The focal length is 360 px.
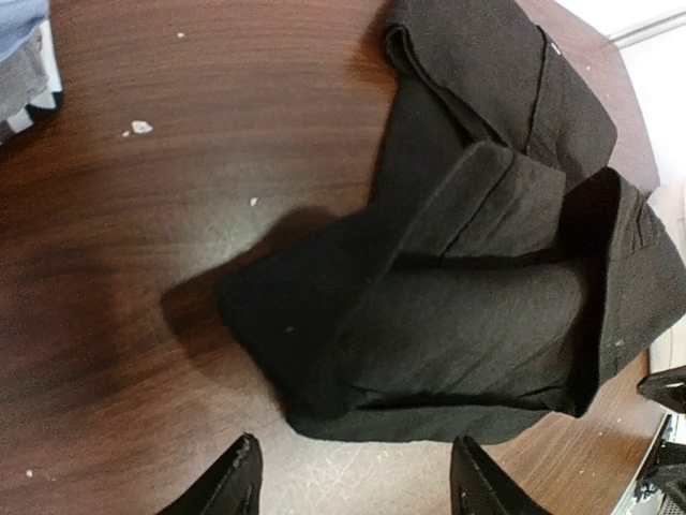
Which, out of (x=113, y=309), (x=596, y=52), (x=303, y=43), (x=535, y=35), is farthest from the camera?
(x=596, y=52)

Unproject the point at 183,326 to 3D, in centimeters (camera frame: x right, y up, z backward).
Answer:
(-6.1, -2.1, -12.1)

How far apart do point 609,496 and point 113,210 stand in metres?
0.577

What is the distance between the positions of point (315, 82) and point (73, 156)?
109mm

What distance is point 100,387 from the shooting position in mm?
103

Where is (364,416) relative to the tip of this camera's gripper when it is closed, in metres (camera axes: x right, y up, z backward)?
(0.004, -0.002, -0.034)

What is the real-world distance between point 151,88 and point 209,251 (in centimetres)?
7.1

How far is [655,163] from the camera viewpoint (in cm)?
47.3

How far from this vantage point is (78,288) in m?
0.102

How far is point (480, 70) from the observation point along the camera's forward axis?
184 millimetres

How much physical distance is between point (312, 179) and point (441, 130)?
0.249 ft

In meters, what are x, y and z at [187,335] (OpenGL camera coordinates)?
(-0.060, -0.024, -0.121)

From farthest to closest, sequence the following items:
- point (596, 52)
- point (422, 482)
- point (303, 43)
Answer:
1. point (596, 52)
2. point (422, 482)
3. point (303, 43)

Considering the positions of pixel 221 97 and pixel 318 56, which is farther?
pixel 318 56

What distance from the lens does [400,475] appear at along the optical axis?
0.163 meters

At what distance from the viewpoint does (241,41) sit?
0.135 metres

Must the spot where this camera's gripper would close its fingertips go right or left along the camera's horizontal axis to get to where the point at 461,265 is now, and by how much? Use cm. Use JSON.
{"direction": "right", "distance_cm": 3.9}

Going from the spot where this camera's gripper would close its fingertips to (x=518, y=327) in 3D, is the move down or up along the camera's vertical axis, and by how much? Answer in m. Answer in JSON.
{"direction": "up", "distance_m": 0.030}

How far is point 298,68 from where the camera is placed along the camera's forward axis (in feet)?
0.486

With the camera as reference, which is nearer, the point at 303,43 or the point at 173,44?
the point at 173,44

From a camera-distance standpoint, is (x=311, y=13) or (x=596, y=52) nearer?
(x=311, y=13)

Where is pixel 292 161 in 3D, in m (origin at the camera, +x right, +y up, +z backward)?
(-0.025, 0.045, -0.145)

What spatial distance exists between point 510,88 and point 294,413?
221mm

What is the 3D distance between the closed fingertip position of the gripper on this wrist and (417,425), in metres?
0.062

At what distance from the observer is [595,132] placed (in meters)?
0.261

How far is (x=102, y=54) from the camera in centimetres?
10.5

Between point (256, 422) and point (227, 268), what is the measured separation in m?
0.061
